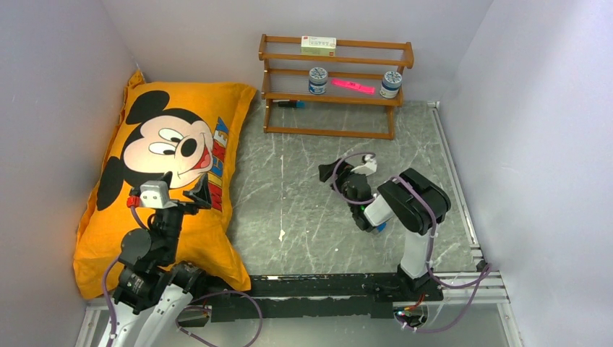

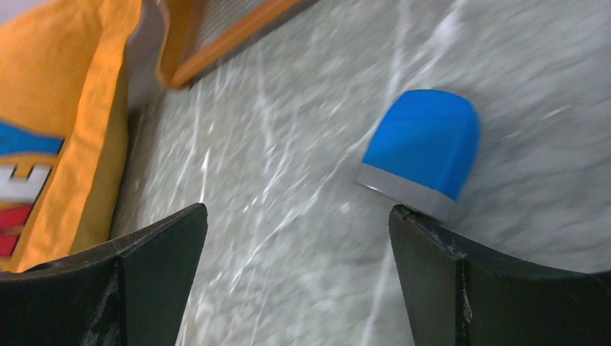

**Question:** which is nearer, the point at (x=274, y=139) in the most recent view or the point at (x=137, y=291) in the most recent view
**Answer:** The point at (x=137, y=291) in the most recent view

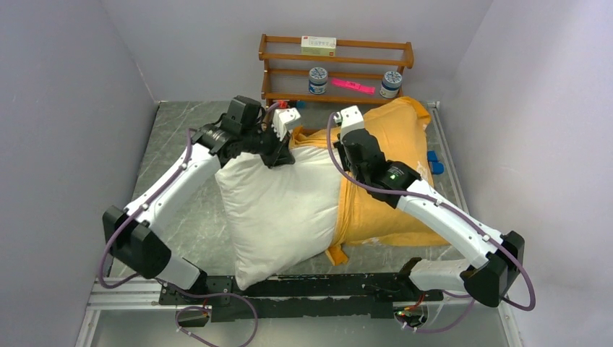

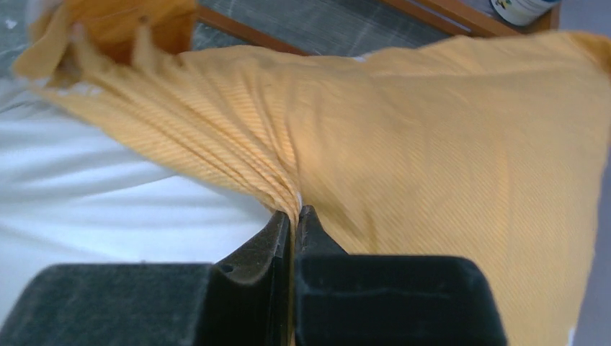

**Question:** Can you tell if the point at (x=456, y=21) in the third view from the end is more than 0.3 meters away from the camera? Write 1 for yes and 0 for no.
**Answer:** 0

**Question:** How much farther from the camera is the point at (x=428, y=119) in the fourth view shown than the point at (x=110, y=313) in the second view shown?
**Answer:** 0.108 meters

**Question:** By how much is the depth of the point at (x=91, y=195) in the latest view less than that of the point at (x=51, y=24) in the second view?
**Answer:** 0.250 meters

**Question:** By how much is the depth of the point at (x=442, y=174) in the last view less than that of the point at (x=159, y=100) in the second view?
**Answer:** 0.286 meters

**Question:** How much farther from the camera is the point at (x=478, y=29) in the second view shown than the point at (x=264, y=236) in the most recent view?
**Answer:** 0.053 meters

